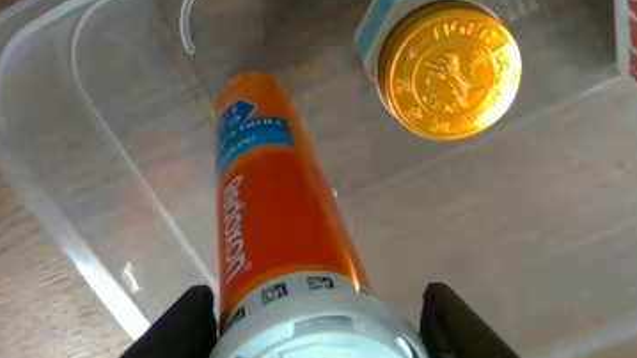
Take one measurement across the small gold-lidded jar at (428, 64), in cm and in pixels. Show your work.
True size ≈ 3.8 cm
Endpoints: (387, 105), (485, 8)
Apparent size = √((485 − 387)² + (105 − 8)²) = 138 px
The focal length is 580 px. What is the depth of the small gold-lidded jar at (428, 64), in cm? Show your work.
Distance from the camera = focal length × true size ÷ apparent size = 580 × 3.8 ÷ 138 = 16.0 cm
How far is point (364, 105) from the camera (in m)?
0.224
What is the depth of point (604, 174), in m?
0.238
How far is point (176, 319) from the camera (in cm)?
8.0
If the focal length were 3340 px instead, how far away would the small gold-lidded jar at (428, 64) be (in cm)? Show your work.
Distance from the camera = focal length × true size ÷ apparent size = 3340 × 3.8 ÷ 138 = 92.0 cm
